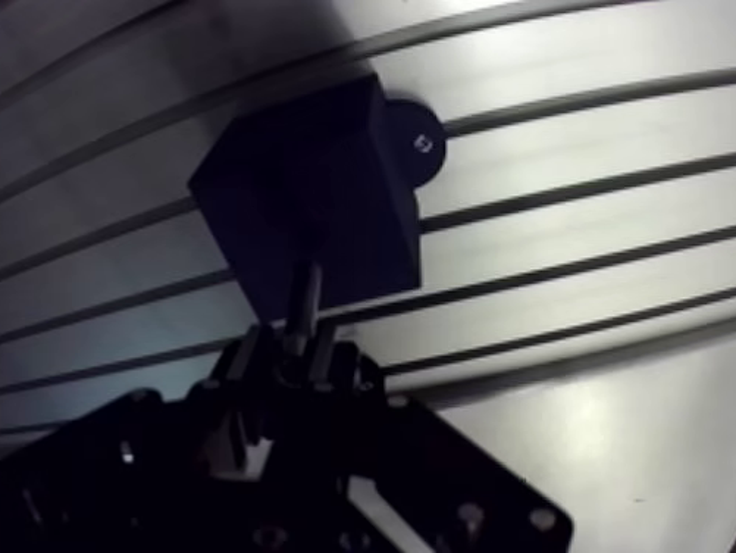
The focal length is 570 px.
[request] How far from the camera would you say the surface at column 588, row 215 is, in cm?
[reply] 28.7
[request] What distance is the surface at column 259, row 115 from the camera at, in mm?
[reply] 251
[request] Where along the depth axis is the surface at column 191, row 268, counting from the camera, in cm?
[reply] 31.8
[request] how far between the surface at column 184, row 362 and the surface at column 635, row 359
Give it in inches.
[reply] 11.9
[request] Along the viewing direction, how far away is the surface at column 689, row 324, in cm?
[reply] 32.9
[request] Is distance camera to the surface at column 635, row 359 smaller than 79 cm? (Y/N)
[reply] Y.
